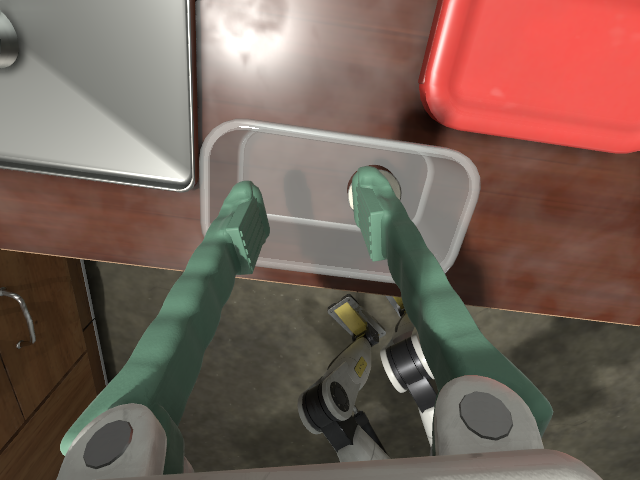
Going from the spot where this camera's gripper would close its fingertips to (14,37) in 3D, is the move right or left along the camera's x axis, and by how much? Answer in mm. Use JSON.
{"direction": "left", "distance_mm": 183}

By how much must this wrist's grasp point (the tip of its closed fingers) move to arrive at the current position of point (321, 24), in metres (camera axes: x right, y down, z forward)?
(0.007, -0.116, 0.036)

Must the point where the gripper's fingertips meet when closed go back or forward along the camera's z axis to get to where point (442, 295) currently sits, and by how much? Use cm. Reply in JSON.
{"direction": "back", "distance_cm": 7.9}

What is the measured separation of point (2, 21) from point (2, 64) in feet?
0.081

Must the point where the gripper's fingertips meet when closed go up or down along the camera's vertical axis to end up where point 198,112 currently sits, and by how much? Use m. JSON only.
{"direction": "up", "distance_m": 0.070}

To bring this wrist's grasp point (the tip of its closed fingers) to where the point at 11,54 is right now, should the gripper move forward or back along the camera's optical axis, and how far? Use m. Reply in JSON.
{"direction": "forward", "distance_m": 0.036}

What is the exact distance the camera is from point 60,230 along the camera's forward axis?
10.89 inches

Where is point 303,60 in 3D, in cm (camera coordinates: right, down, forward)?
(-1.1, -11.7, 22.0)

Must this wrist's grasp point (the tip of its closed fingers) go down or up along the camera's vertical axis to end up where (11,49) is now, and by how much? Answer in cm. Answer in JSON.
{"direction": "up", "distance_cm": 9.9}

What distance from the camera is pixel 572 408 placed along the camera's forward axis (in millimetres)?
1452

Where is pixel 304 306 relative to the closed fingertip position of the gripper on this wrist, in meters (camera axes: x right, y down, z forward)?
(-0.050, 0.259, 1.048)

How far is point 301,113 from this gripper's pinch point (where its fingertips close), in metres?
0.091

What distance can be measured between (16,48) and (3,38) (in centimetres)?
1.0

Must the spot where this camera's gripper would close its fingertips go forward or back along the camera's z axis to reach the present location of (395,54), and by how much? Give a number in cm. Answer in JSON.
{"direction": "forward", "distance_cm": 4.3}

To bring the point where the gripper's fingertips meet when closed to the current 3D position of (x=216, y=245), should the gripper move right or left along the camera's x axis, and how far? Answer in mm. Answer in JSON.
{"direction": "left", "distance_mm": 35}

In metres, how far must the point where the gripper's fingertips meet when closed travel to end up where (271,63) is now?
0.110

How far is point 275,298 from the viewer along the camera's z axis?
3.969ft

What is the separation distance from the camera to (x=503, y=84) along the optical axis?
0.702 feet

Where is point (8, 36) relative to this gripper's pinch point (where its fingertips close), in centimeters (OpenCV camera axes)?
(-18.3, -10.5, 3.0)

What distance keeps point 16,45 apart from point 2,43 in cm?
1.0
